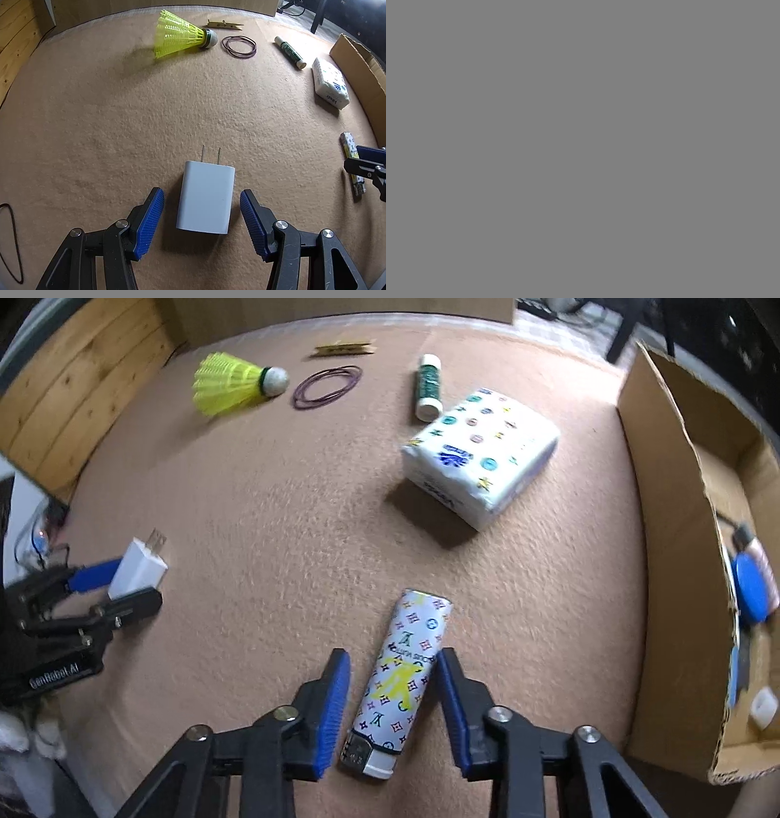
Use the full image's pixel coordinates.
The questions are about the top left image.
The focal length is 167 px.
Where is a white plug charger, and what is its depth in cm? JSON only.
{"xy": [206, 197], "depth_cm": 10.3}
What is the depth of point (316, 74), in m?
0.180
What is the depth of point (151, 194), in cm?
10.4
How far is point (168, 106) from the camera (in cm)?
15.4
